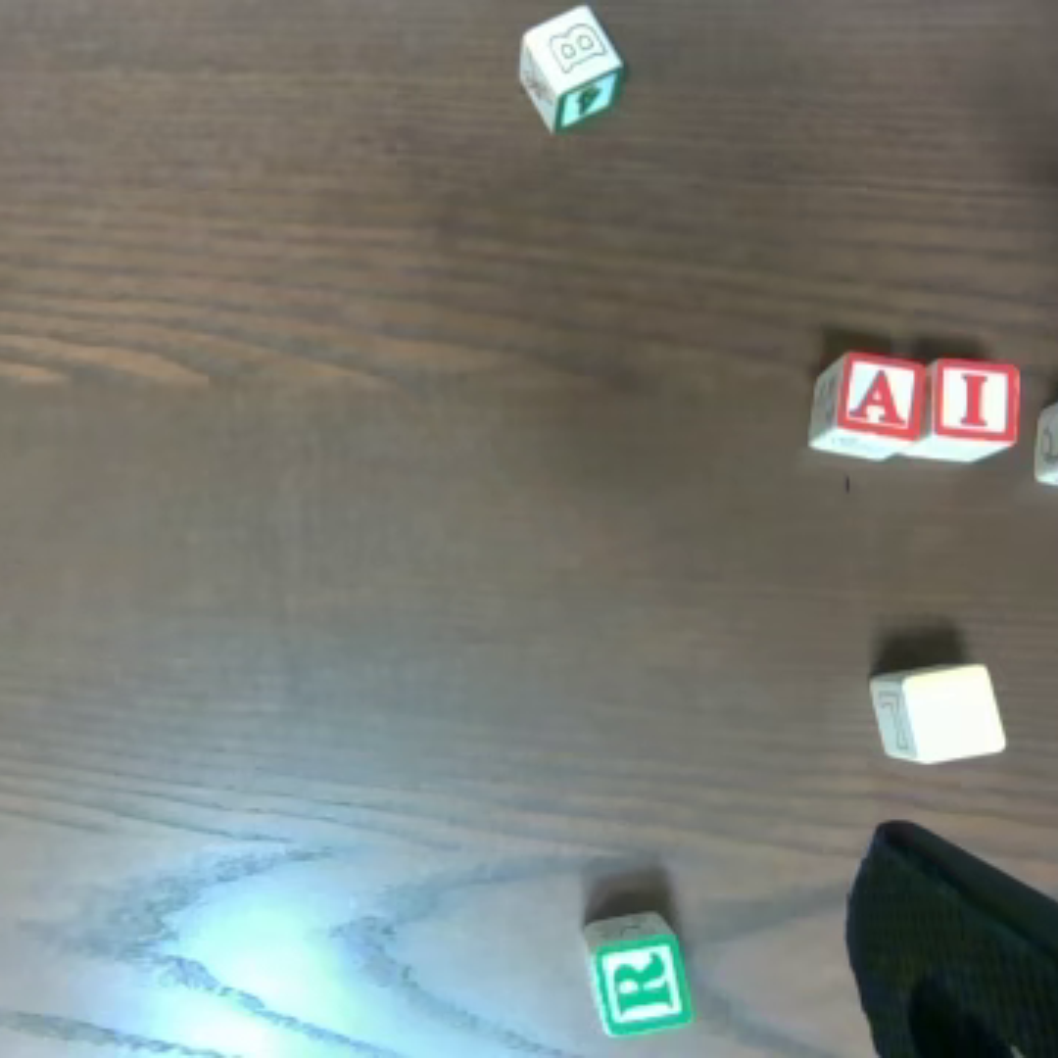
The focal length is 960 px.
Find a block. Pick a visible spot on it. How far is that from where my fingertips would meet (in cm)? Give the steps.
Where the fingertips would meet: at (394, 867), depth ≈ 9.5 cm
Block: at (936, 703), depth ≈ 32.8 cm
Ahead = object depth − fingertip depth = 32.8 − 9.5 = 23.3 cm
Right of the fingertips ≈ 18.5 cm
Down from the fingertips ≈ 2.7 cm
Total distance = √(ahead² + right² + down²) = √(23.3² + 18.5² + 2.7²) = 29.9 cm
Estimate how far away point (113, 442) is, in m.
0.39
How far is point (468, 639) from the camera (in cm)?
37.1
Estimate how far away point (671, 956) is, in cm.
31.8
